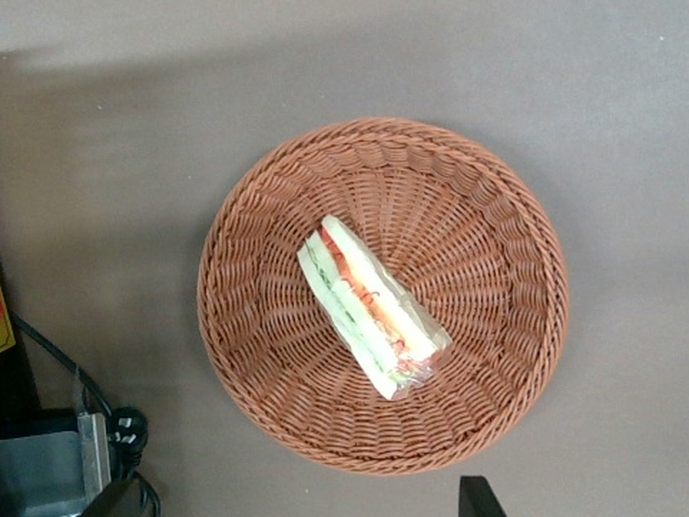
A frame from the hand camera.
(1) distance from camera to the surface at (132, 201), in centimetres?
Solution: 50.5 cm.
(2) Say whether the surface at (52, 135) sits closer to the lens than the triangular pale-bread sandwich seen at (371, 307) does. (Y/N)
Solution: N.
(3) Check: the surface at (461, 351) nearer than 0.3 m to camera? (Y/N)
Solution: N.
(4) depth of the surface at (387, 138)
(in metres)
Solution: 0.409 m.
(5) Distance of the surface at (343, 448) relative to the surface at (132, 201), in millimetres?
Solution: 286 mm.
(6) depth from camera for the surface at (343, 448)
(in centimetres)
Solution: 48.0 cm.
